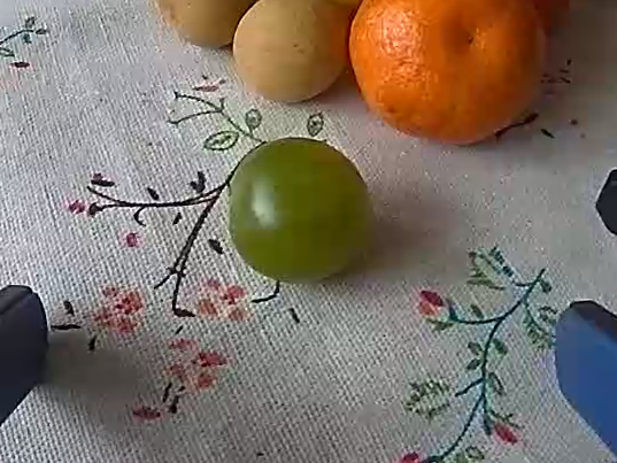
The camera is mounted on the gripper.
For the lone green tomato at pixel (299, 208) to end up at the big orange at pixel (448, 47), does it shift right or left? Right.
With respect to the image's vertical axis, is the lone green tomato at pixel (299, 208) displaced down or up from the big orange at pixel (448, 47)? Down.
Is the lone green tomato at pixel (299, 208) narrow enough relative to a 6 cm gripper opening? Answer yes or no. Yes.
